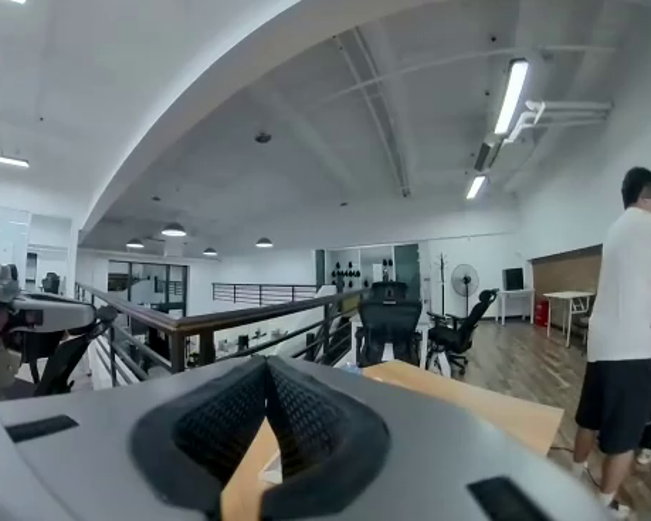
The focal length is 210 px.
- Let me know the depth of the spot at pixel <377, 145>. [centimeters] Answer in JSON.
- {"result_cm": 350.3}
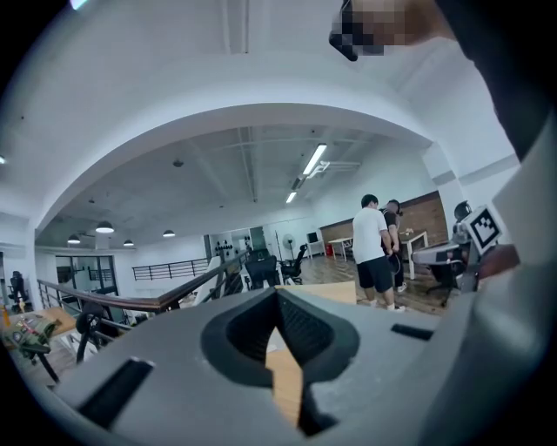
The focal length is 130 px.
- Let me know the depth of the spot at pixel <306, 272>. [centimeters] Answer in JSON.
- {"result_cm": 395.3}
